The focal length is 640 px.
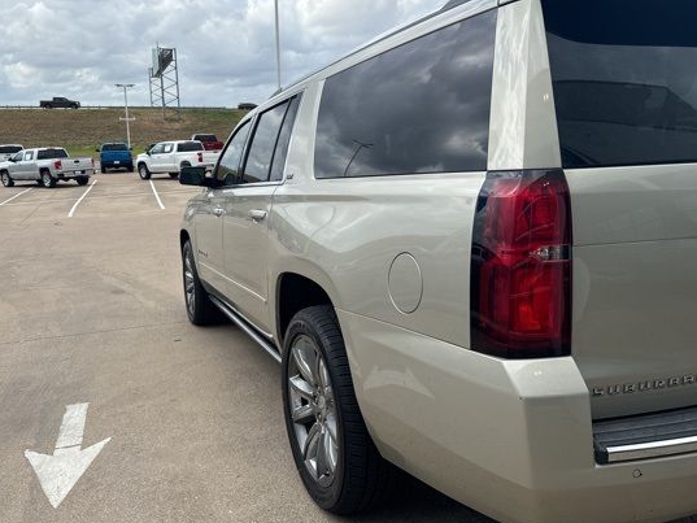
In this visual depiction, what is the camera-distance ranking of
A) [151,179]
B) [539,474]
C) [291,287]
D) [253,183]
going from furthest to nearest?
[151,179] → [253,183] → [291,287] → [539,474]

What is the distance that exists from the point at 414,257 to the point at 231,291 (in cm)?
258

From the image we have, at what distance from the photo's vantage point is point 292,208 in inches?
123

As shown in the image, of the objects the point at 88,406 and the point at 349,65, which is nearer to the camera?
the point at 349,65

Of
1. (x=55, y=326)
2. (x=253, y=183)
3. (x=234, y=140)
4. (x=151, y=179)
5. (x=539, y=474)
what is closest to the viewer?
(x=539, y=474)

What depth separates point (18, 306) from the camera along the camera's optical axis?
698 cm

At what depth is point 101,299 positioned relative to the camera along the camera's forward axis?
726 centimetres

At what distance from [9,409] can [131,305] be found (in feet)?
9.34

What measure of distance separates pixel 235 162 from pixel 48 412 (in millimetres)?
2058

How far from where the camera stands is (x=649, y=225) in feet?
5.98

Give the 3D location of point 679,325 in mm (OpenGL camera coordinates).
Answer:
(951, -182, -1883)

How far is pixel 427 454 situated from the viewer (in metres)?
2.15

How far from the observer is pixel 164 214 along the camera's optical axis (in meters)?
16.6

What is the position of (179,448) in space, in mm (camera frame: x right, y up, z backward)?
(-927, -1025, -3530)

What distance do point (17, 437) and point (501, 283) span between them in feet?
10.4

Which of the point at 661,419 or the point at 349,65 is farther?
the point at 349,65

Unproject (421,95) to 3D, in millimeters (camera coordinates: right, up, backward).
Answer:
(260, 595, -2302)

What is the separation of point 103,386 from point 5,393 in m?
0.65

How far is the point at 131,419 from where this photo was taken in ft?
12.9

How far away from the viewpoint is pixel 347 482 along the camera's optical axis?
2.61 metres

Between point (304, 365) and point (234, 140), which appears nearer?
point (304, 365)

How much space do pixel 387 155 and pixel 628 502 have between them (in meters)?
1.39

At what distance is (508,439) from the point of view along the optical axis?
5.94ft
